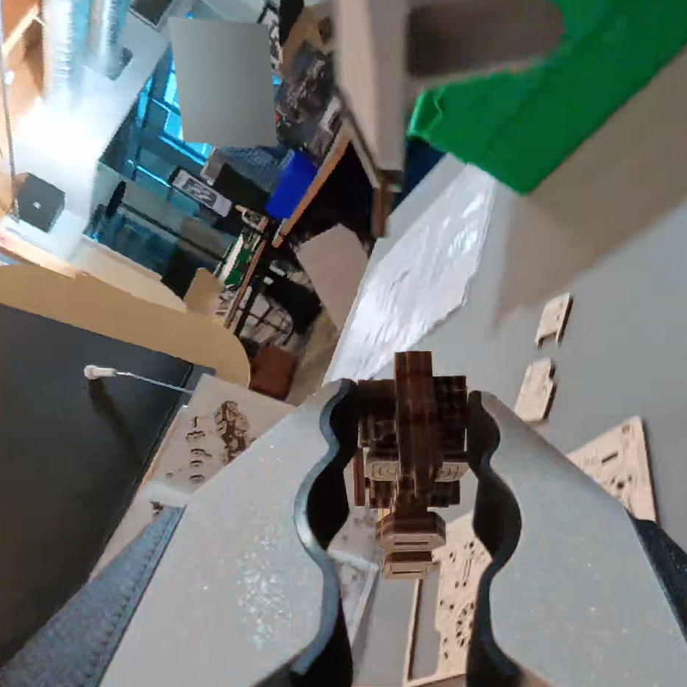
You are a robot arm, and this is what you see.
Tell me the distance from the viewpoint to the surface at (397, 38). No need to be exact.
15 cm from the camera.
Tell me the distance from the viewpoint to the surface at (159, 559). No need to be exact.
8 cm from the camera.
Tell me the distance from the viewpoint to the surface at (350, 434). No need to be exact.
13 cm from the camera.
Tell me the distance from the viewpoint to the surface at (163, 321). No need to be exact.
50 cm from the camera.
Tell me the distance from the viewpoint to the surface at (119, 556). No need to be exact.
9 cm from the camera.
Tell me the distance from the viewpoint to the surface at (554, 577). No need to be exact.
7 cm from the camera.
